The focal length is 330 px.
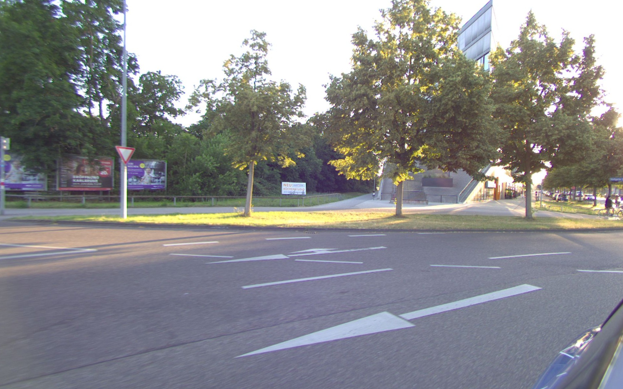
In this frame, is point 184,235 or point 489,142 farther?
point 489,142

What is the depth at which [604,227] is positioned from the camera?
52.1 ft

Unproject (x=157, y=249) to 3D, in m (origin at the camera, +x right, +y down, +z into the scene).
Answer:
(-3.68, 1.26, 7.73)

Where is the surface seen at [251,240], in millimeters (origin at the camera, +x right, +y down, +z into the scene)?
(-1727, 1277, 9372)

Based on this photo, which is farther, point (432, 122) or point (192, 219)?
point (432, 122)

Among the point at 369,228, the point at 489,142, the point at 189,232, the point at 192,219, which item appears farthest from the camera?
the point at 489,142

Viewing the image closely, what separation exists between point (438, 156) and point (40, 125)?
2494 centimetres

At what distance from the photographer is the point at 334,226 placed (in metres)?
12.7

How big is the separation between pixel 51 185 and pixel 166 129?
12.5 m

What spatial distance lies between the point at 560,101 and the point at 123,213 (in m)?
24.4

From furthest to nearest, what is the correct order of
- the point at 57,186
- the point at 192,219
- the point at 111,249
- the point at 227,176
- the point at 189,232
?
the point at 227,176 > the point at 57,186 > the point at 192,219 > the point at 189,232 > the point at 111,249

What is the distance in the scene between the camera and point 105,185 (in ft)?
85.2

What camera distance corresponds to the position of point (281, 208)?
2245cm

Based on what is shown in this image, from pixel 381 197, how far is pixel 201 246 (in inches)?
1412

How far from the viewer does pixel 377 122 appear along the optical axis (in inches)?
631

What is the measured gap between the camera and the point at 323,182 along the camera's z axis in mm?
66624

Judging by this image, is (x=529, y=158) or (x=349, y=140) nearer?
(x=349, y=140)

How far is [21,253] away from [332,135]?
46.5 ft

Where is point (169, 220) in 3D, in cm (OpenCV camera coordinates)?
(-563, 98, 1287)

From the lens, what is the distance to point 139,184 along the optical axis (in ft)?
91.7

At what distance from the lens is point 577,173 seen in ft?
130

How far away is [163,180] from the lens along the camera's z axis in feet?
96.7

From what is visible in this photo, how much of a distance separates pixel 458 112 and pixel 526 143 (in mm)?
9222
